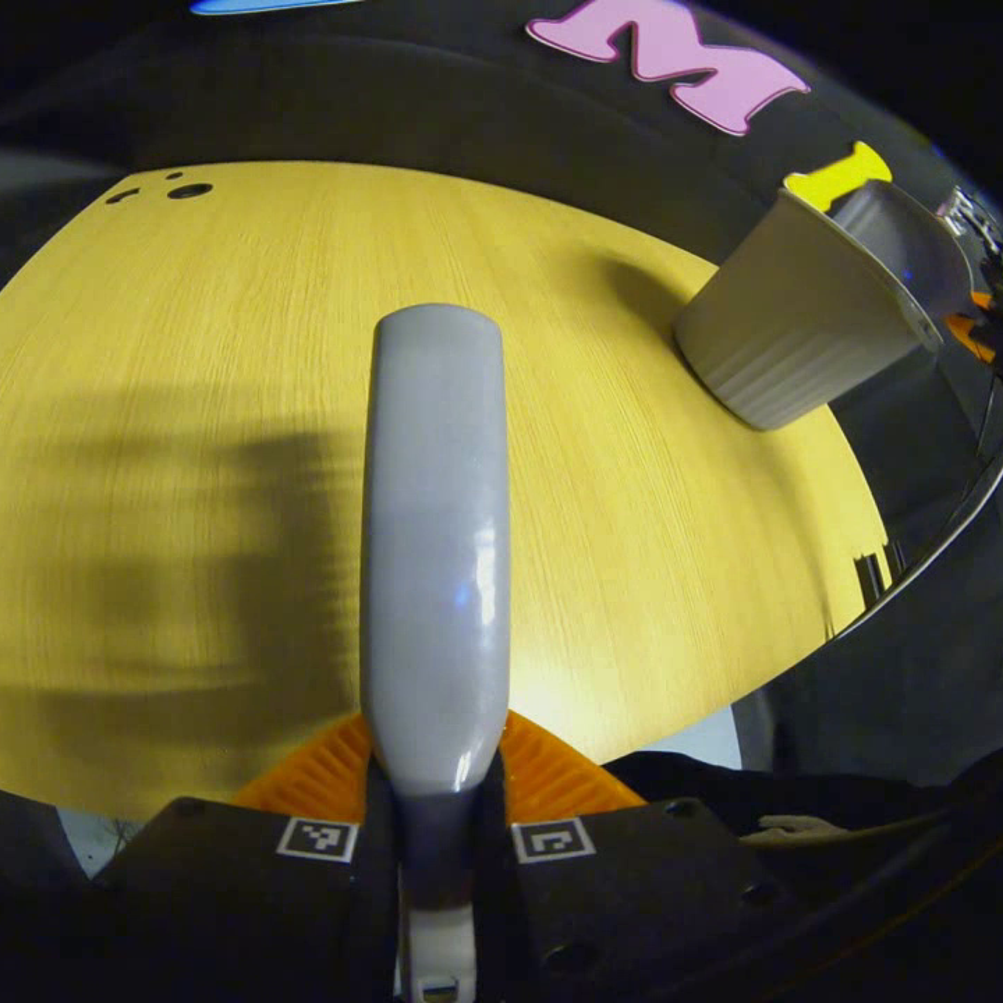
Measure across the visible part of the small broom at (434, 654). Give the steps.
Actual span ≈ 3.2 cm
Opposite edges: (362, 654), (509, 654)
Span in the image = 509 − 362 = 147 px
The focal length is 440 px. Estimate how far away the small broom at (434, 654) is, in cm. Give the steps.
Depth = focal length × actual span ÷ span in the image = 440 × 3.2 ÷ 147 = 9.6 cm
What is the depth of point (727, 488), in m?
0.298
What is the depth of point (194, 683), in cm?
15.6
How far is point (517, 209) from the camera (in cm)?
40.9
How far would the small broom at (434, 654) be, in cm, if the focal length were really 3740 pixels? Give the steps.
Depth = focal length × actual span ÷ span in the image = 3740 × 3.2 ÷ 147 = 81.4 cm
